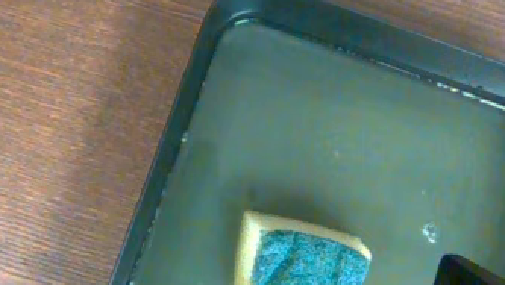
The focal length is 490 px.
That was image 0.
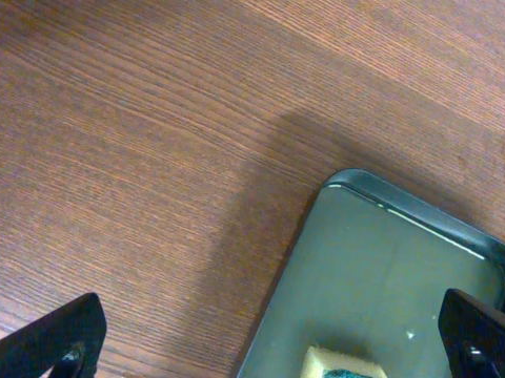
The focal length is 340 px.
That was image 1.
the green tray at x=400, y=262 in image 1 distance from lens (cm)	24.9
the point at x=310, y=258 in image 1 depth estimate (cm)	24.2
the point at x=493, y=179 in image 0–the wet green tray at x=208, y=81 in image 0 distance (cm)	14.8
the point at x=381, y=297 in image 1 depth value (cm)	24.6
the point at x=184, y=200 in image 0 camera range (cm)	23.9
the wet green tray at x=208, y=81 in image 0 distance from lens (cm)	24.2
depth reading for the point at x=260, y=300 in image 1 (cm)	23.9
